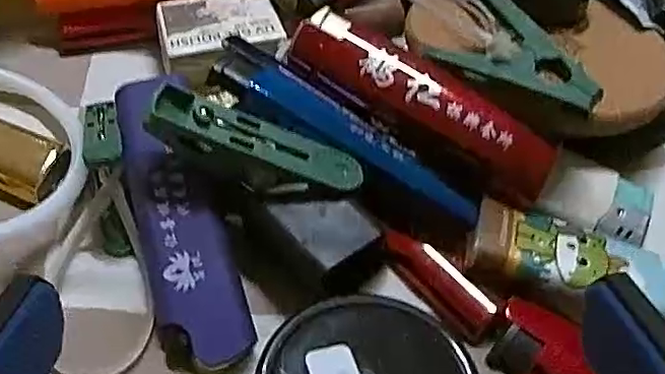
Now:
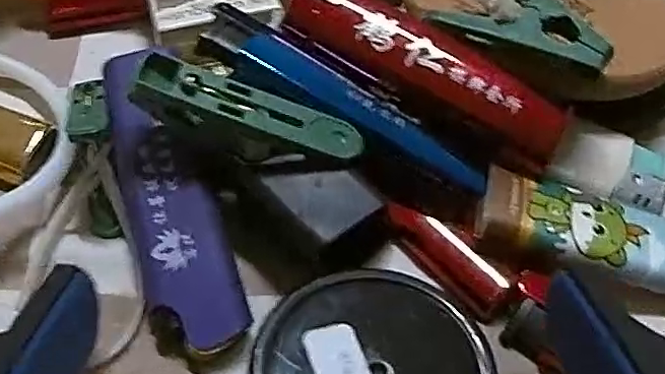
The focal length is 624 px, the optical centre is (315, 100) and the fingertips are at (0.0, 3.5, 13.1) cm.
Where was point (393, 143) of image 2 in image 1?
[391, 176]
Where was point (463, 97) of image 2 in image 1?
[459, 132]
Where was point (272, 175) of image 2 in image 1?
[278, 203]
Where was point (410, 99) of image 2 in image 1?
[408, 132]
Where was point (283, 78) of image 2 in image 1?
[289, 111]
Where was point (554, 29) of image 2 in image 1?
[547, 69]
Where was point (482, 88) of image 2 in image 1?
[477, 124]
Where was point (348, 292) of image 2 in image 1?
[346, 316]
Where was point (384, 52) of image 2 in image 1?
[385, 87]
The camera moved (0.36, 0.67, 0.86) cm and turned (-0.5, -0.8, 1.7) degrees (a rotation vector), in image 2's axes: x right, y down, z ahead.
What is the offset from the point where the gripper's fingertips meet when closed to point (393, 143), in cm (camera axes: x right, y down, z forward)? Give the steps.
Same point in image 1: (391, 176)
Lens distortion: small
Without the rotation = (391, 176) rotated by (0.5, 0.8, -1.7) degrees = (402, 168)
Parallax in y = 168 − 143 = 25 px
Pixels from centre = 168 − 100 = 68 px
Depth = (focal length × move down − pixels from centre × move ahead) / parallax = (624 × 0.67 − 68 × 0.86) / 25 = (418.08 − 58.48) / 25 = 359.6 / 25 = 14.4 cm
Right of the camera = (x − centre x) × depth / focal length = (393 − 315) × 14.4 / 624 = 1.8 cm
Down from the camera = (y − centre y) × depth / focal length = (143 − 100) × 14.4 / 624 = 1.0 cm
Offset = (right, down, depth) − fingertips = (1.8, 1.0, 14.4) − (0.0, 3.5, 13.1) = (1.8, -2.5, 1.3) cm
If I closed now, would that point be between the fingertips? no
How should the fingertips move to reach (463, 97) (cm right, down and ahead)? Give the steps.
Same point in image 1: (459, 132)
Lens distortion: small
Without the rotation = (459, 132) rotated by (0.5, 0.8, -1.7) degrees = (469, 122)
Parallax in y = 122 − 97 = 25 px
Pixels from centre = 122 − 100 = 22 px
Depth = (focal length × move down − pixels from centre × move ahead) / parallax = (624 × 0.67 − 22 × 0.86) / 25 = (418.08 − 18.92) / 25 = 399.16 / 25 = 16.0 cm
Right of the camera = (x − centre x) × depth / focal length = (463 − 315) × 16.0 / 624 = 3.8 cm
Down from the camera = (y − centre y) × depth / focal length = (97 − 100) × 16.0 / 624 = -0.1 cm
Offset = (right, down, depth) − fingertips = (3.8, -0.1, 16.0) − (0.0, 3.5, 13.1) = (3.8, -3.6, 2.9) cm
If I closed now, would that point be between the fingertips? no
